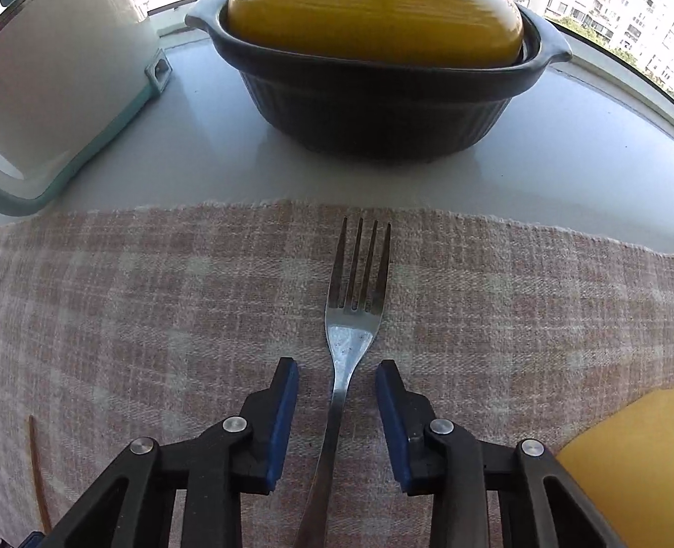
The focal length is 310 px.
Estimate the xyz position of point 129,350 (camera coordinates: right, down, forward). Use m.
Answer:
(-0.105, 0.038, 0.128)

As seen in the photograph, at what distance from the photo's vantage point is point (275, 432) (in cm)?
7.6

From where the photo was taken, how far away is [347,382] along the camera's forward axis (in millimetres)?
118

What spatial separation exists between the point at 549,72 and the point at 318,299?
30.3 cm

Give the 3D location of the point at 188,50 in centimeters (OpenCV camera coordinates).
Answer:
(-13.8, -21.2, 21.2)

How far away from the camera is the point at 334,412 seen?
0.378ft

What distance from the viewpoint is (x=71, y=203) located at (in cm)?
16.2

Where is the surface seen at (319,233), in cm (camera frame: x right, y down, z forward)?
(-0.8, -1.9, 14.5)

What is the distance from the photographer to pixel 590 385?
0.12 metres

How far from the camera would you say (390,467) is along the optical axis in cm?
11.1

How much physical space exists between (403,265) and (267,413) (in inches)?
3.41

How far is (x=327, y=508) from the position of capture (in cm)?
10.5

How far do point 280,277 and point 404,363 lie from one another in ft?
0.22

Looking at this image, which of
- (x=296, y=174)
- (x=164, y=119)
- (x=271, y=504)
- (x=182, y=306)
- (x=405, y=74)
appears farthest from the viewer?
(x=164, y=119)

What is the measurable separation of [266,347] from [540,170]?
18.8cm

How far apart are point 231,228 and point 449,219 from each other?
0.11m

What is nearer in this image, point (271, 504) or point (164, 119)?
point (271, 504)

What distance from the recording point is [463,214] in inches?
5.80

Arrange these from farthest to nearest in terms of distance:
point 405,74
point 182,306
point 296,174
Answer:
point 296,174 → point 182,306 → point 405,74

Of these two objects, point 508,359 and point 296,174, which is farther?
point 296,174

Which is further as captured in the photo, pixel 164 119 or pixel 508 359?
pixel 164 119

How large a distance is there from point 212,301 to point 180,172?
0.09m

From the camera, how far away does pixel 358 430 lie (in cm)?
11.6
